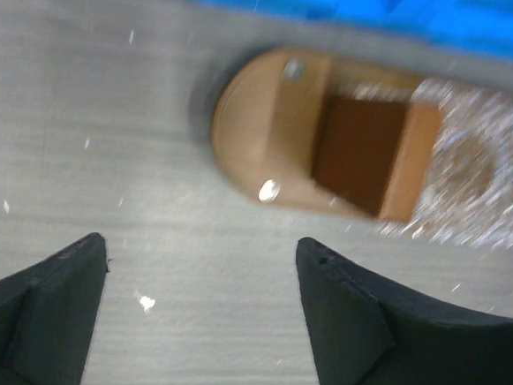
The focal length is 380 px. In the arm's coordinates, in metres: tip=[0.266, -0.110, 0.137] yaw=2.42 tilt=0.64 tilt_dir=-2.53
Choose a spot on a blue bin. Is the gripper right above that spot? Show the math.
Blue bin: at (509, 20)
Spot straight below the gripper: (172, 182)
Error right in the picture: about 0.185 m
Error up in the picture: about 0.099 m
Picture right, in the arm's axes = (cos(yaw), sin(yaw)) = (cos(2.42), sin(2.42)) = (-0.751, 0.661)
Picture up, in the arm's axes = (-sin(yaw), cos(yaw)) = (-0.661, -0.751)
Move = error right * picture right + error up * picture up = 0.185 * (-0.751, 0.661) + 0.099 * (-0.661, -0.751) = (-0.204, 0.048) m
Target = tip + move = (0.266, -0.110) + (-0.204, 0.048) = (0.062, -0.062) m
Distance to move = sqrt((-0.204)^2 + 0.048^2) = 0.210 m
Lined up (within 0.02 m)? 0.210 >= 0.02, so no
